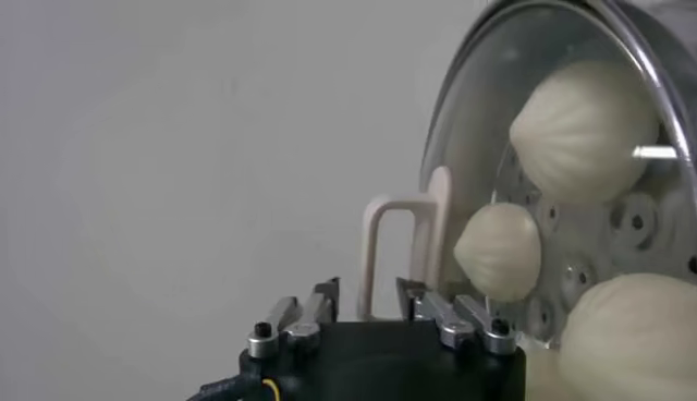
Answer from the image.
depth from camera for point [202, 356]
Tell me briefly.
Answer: It's roughly 60.0 cm from the lens.
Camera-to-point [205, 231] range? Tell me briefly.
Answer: Close to 56.7 cm.
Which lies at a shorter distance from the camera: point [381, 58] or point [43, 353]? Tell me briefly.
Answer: Point [381, 58] is in front.
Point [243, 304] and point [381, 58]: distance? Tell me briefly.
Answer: Best guess: 43.6 cm.
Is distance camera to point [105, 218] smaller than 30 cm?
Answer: No.
